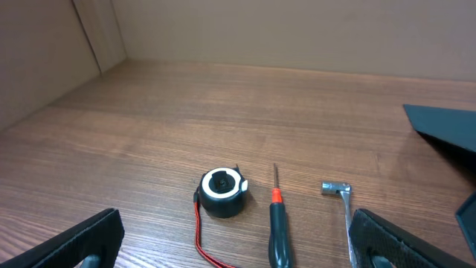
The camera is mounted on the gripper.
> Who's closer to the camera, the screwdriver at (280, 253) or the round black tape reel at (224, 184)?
screwdriver
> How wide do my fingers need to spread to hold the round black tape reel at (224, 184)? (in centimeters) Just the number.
5.2
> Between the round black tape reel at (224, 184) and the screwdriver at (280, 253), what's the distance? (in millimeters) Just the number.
92
